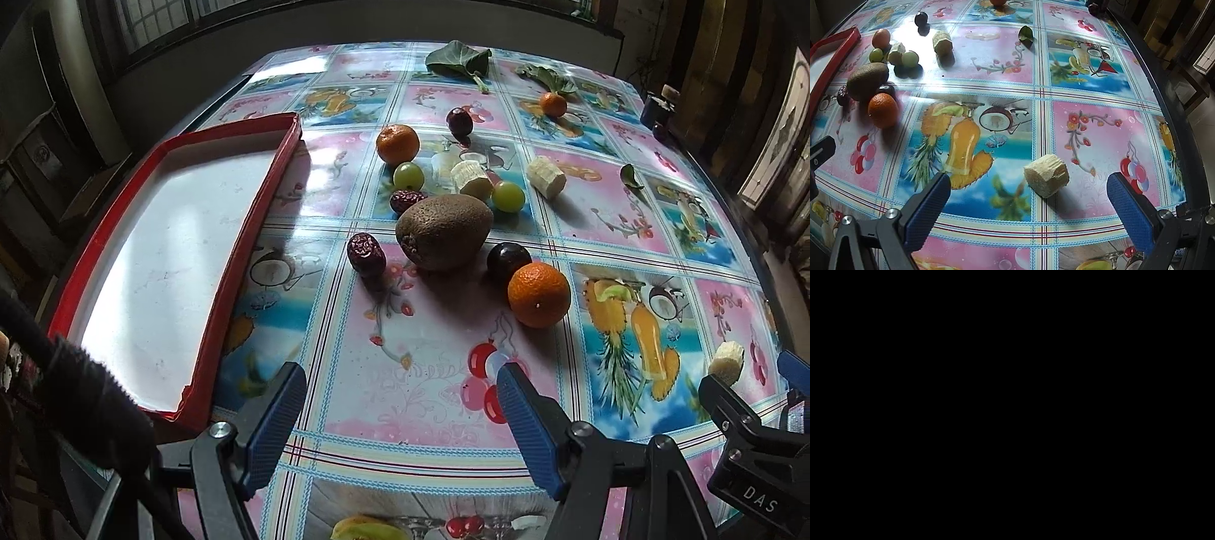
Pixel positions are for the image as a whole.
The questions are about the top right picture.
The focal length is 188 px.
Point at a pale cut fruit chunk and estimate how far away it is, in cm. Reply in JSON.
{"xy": [1046, 175], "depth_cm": 12.9}
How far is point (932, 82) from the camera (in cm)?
20.2
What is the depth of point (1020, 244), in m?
0.123
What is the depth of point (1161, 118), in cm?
22.1
